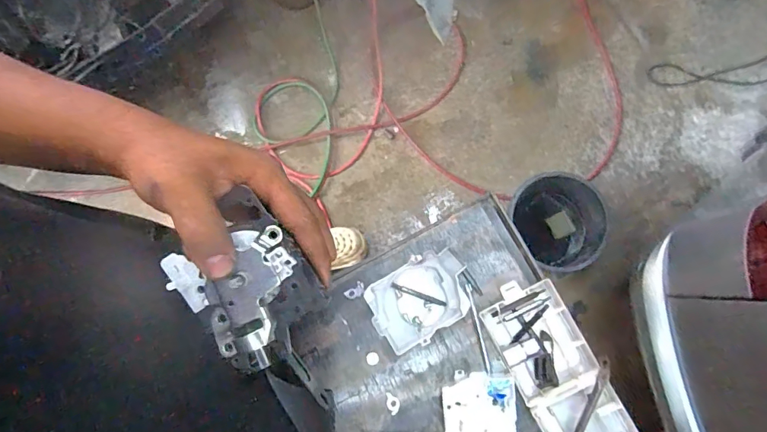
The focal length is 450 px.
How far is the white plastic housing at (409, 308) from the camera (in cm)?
49.1
